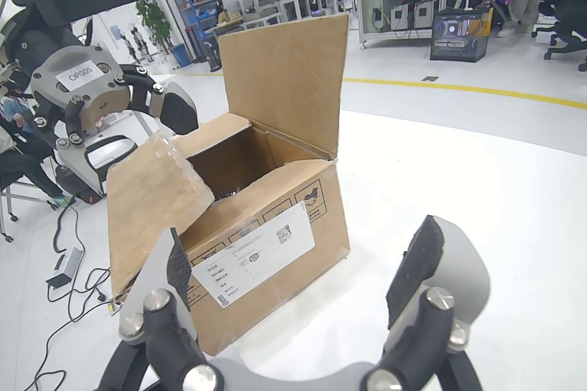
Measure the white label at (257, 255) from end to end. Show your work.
True size ~ 12.9 cm
Edge pixels: (206, 289), (309, 222)
Size in pixels = sqrt((309 - 206)**2 + (289 - 222)**2) = 123 px
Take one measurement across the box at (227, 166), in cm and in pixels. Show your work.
True size ~ 42.6 cm
Edge pixels: (227, 35), (229, 343)
Size in pixels = sqrt((229 - 227)**2 + (343 - 35)**2) = 308 px
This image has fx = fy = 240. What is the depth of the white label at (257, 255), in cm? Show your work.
Distance = focal length * true size / size in pixels = 240 * 12.9 / 123 = 25.2 cm
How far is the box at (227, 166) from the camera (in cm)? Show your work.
Distance = focal length * true size / size in pixels = 240 * 42.6 / 308 = 33.2 cm
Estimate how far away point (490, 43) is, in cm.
250.4
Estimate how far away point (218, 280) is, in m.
0.25
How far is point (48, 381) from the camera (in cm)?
103.7
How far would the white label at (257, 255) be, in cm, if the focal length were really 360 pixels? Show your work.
Distance = focal length * true size / size in pixels = 360 * 12.9 / 123 = 37.8 cm
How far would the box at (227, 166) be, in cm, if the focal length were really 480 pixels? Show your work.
Distance = focal length * true size / size in pixels = 480 * 42.6 / 308 = 66.4 cm
